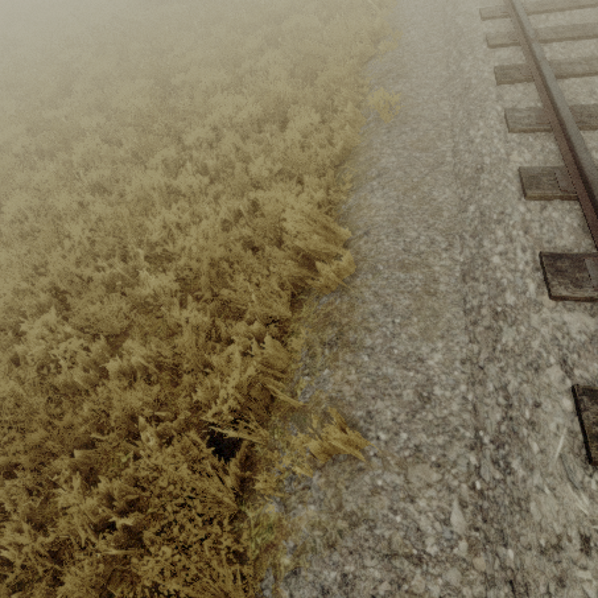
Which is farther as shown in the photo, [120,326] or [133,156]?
[133,156]

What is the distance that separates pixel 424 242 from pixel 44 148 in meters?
7.22

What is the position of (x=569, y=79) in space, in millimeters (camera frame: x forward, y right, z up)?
(5493, 3361, 2773)

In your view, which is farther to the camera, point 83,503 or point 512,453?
point 83,503

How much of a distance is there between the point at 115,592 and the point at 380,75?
24.5 ft

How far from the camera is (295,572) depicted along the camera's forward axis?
2.71 meters

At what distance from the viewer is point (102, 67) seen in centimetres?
901

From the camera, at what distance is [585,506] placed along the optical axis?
2.55m

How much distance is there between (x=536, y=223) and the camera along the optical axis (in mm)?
3958

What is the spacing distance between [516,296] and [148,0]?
14.7 m

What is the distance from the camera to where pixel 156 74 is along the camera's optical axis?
8.48 metres

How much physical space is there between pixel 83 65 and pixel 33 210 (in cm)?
603

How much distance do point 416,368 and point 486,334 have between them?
0.60 metres

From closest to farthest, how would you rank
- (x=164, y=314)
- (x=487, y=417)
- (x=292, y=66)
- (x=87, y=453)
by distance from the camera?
(x=487, y=417) → (x=87, y=453) → (x=164, y=314) → (x=292, y=66)

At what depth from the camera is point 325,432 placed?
2.93 m

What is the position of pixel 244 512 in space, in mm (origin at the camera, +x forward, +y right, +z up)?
(3225, -419, -1569)

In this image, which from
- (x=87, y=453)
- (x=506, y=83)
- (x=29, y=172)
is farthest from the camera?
(x=29, y=172)

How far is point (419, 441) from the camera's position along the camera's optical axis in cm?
301

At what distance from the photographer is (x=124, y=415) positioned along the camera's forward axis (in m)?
3.64

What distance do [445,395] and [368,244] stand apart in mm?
1707

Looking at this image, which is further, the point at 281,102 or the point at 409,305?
the point at 281,102

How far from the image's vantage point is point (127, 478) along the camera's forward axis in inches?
134

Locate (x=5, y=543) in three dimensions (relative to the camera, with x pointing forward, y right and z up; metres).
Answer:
(2.98, -2.13, -1.76)
